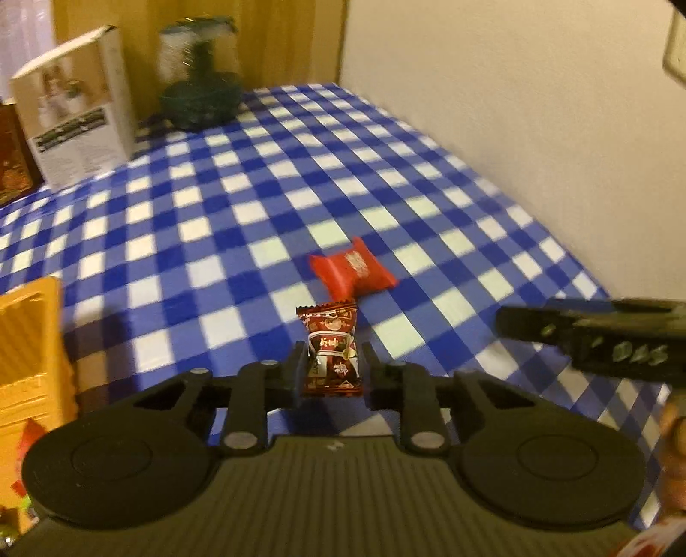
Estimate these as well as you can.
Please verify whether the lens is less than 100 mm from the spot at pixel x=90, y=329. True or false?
false
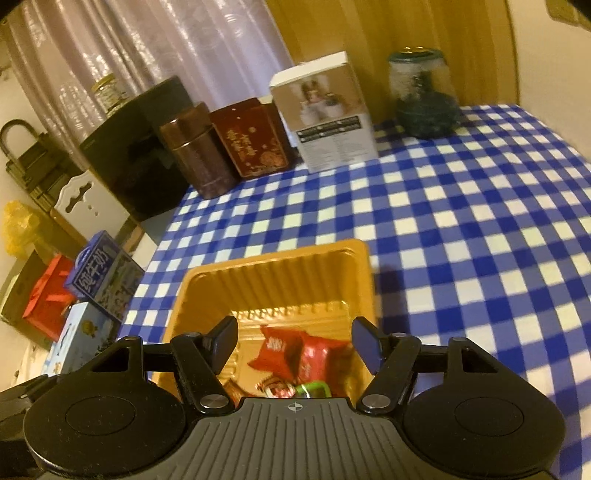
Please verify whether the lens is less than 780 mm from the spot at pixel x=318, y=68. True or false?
true
